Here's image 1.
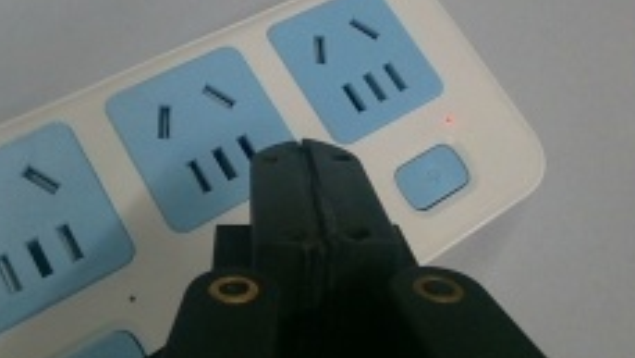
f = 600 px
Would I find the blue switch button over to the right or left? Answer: right
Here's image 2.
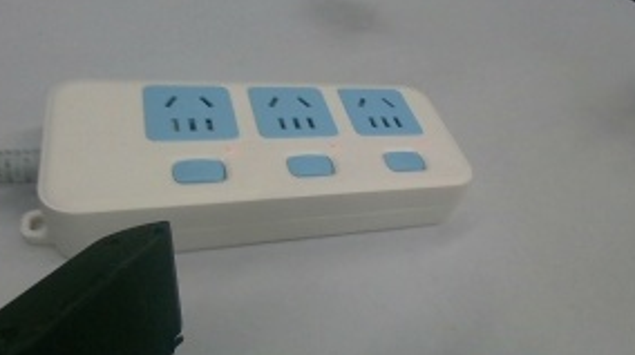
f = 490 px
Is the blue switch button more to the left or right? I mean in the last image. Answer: left
